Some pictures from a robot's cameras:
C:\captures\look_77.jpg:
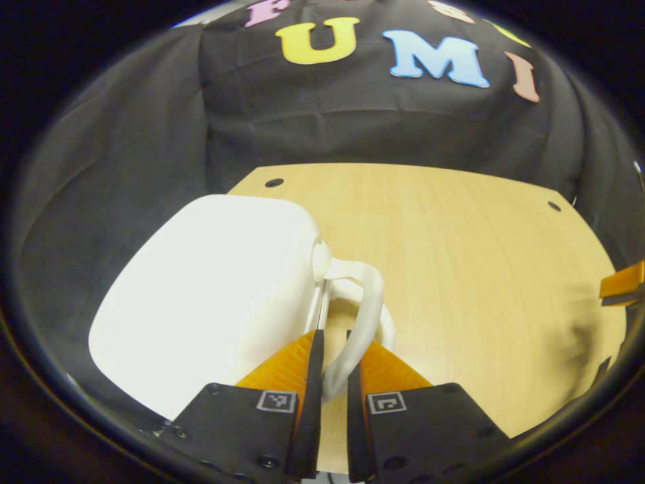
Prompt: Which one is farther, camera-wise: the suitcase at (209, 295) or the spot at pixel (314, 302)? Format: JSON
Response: {"answer": "spot at pixel (314, 302)"}

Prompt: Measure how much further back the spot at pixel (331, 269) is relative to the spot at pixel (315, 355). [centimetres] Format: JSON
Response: {"answer_cm": 6.5}

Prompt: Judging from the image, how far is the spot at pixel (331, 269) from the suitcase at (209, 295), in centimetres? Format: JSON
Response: {"answer_cm": 9.6}

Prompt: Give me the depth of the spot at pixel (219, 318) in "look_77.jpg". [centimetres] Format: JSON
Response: {"answer_cm": 12.3}

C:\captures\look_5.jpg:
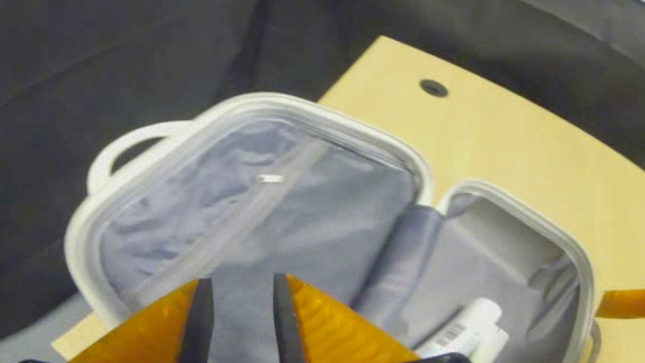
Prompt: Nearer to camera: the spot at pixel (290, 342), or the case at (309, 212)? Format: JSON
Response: {"answer": "spot at pixel (290, 342)"}

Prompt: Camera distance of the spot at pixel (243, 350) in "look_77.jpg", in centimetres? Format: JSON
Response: {"answer_cm": 11.2}

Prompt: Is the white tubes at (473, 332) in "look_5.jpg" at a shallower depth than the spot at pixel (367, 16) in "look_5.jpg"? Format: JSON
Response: {"answer": true}

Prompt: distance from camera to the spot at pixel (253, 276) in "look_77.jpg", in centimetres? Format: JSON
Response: {"answer_cm": 14.9}

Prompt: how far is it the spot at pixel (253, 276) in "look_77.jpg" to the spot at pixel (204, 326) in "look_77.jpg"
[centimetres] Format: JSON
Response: {"answer_cm": 5.6}

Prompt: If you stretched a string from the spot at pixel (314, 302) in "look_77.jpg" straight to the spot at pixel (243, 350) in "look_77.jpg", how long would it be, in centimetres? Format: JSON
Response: {"answer_cm": 7.1}

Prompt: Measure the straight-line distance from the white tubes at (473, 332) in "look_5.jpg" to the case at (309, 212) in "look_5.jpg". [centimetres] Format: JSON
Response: {"answer_cm": 20.4}

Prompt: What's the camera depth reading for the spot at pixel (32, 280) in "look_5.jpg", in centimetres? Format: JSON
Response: {"answer_cm": 72.3}

